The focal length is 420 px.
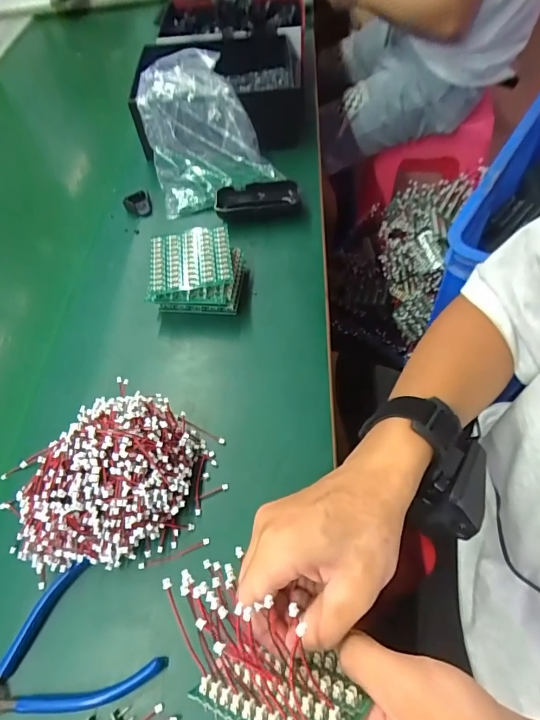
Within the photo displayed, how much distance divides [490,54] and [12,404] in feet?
4.639

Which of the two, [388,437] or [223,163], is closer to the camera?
[388,437]

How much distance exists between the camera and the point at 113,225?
572 mm

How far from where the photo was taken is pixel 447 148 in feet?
3.841

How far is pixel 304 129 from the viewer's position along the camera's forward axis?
35.14 inches

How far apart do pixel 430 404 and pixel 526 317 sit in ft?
0.392

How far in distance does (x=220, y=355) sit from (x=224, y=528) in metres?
0.173

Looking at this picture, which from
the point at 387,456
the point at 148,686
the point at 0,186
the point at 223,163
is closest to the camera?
the point at 387,456

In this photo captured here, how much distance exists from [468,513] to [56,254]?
4.051 feet

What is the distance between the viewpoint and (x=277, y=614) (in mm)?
245

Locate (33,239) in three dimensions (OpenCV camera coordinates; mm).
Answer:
(-636, -325, 1132)

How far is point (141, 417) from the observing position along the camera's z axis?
1.138 ft

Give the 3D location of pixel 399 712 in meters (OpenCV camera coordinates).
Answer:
(0.060, 0.162, 0.193)

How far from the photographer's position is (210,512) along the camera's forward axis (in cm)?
35.5

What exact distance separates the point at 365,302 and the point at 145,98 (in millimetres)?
548

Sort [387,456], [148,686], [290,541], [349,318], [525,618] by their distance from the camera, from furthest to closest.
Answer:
[349,318], [525,618], [148,686], [387,456], [290,541]

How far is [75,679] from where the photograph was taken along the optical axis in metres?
0.305

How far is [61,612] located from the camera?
329mm

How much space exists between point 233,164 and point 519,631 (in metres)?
0.624

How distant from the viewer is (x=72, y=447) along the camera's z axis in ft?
1.119

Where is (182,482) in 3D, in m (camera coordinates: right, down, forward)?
(-0.072, 0.102, 0.348)

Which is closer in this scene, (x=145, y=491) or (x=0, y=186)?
(x=145, y=491)

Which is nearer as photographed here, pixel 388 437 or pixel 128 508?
pixel 388 437
